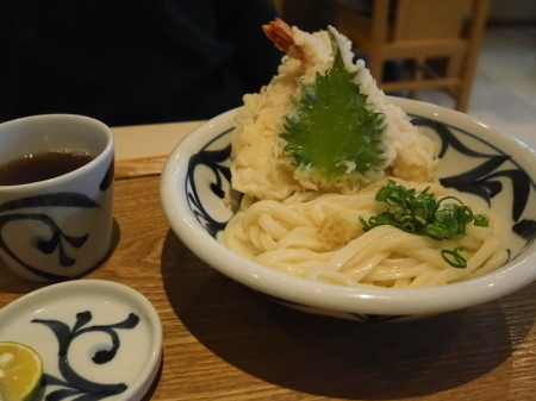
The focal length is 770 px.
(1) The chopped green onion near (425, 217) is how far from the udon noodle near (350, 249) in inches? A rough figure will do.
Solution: 2
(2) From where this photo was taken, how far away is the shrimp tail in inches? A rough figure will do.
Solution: 19
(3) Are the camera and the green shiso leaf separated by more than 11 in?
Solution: Yes
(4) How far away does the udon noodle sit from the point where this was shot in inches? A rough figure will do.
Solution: 17
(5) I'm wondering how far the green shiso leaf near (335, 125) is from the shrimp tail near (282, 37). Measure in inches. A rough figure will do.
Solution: 3
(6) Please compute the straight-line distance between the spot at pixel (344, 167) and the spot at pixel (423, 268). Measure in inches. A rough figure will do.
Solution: 3
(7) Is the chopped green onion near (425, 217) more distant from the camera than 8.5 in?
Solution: Yes
